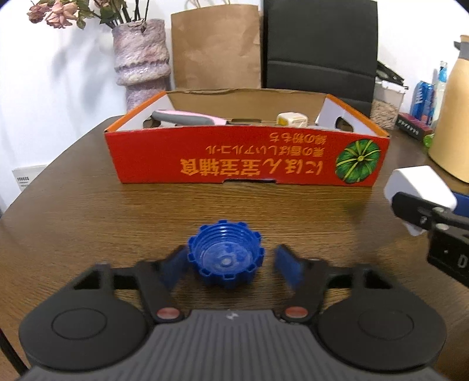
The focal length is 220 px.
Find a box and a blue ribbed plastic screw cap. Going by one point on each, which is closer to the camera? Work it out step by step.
Box: pixel (329, 155), depth ~ 21.4 cm
Blue ribbed plastic screw cap: pixel (225, 251), depth ~ 15.3 cm
Compare the depths: 15.3 < 21.4
Answer: blue ribbed plastic screw cap
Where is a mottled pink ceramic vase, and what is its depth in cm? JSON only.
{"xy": [142, 68], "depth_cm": 37.4}
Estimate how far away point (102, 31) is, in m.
0.394
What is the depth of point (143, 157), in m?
0.223
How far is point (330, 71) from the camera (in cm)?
37.2
